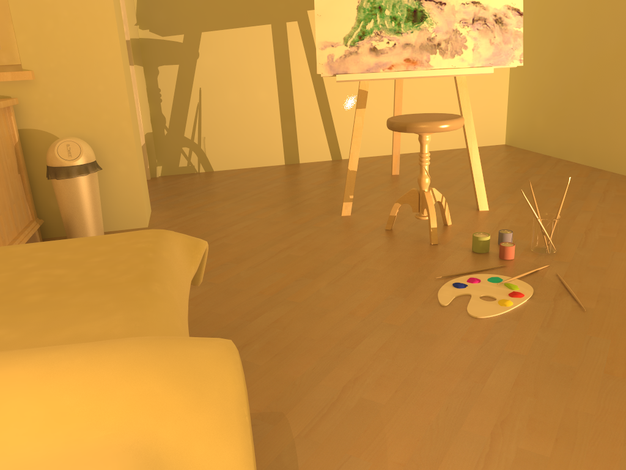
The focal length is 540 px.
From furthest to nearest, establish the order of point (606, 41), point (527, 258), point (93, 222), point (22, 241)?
point (606, 41)
point (93, 222)
point (22, 241)
point (527, 258)

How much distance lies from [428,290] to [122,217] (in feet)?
5.68

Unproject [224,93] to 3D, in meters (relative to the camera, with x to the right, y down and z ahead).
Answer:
(-0.68, -1.09, 4.17)

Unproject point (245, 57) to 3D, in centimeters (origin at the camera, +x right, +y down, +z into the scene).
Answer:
(-51, -135, 413)

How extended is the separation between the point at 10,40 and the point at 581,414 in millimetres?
2877

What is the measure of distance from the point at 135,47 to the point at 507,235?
2.96 metres

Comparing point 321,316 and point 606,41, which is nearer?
point 321,316

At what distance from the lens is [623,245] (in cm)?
233

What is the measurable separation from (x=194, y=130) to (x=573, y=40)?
2.84 metres

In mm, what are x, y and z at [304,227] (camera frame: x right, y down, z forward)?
(-46, -40, 2808)

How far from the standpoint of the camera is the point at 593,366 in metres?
1.49

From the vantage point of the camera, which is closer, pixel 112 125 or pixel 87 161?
pixel 87 161

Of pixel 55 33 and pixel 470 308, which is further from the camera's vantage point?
pixel 55 33

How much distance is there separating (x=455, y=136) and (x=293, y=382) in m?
3.69

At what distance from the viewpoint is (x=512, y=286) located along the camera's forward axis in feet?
6.47

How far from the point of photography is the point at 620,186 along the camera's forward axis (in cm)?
326

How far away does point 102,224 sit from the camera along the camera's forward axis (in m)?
2.70

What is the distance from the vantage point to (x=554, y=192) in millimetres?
3211

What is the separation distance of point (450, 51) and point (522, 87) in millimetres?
2024

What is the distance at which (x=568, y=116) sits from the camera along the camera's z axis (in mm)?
3978

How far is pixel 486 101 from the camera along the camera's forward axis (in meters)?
4.67

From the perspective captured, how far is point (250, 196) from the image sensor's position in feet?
11.4

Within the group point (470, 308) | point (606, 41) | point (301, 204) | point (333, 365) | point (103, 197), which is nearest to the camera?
point (333, 365)
